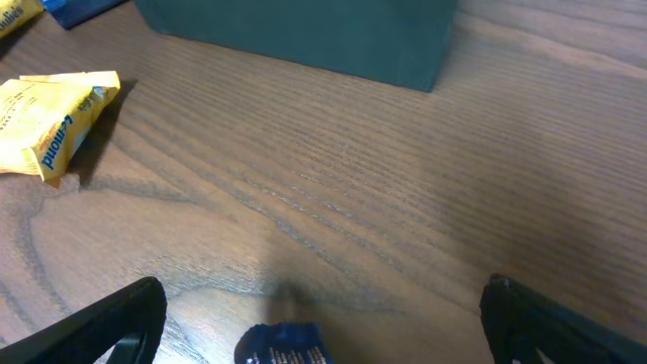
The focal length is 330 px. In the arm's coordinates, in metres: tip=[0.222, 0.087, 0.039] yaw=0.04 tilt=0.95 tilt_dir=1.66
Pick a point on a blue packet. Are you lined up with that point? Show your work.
Blue packet: at (283, 347)
Spot straight below the gripper: (328, 322)
Error right in the picture ≈ -0.015 m
Error up in the picture ≈ -0.010 m
Picture right, in the arm's axes = (cos(yaw), sin(yaw)) = (cos(0.04), sin(0.04)) = (0.999, 0.040)
Picture up, in the arm's axes = (-sin(yaw), cos(yaw)) = (-0.040, 0.999)
Move = error right * picture right + error up * picture up = -0.015 * (0.999, 0.040) + (-0.010) * (-0.040, 0.999) = (-0.015, -0.011) m
Goal = tip + move = (0.222, 0.087) + (-0.015, -0.011) = (0.207, 0.076) m
Distance to move = sqrt((-0.015)^2 + (-0.011)^2) = 0.019 m
Lined up (within 0.02 m)? 0.019 < 0.02, so yes
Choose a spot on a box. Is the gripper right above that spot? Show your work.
Box: at (302, 36)
Spot straight below the gripper: (328, 322)
Error right in the picture ≈ -0.013 m
Error up in the picture ≈ 0.146 m
Picture right, in the arm's axes = (cos(yaw), sin(yaw)) = (cos(0.04), sin(0.04)) = (0.999, 0.040)
Picture up, in the arm's axes = (-sin(yaw), cos(yaw)) = (-0.040, 0.999)
Move = error right * picture right + error up * picture up = -0.013 * (0.999, 0.040) + 0.146 * (-0.040, 0.999) = (-0.019, 0.145) m
Goal = tip + move = (0.222, 0.087) + (-0.019, 0.145) = (0.203, 0.232) m
Distance to move = sqrt((-0.019)^2 + 0.145^2) = 0.146 m
Lined up (within 0.02 m)? 0.146 >= 0.02, so no
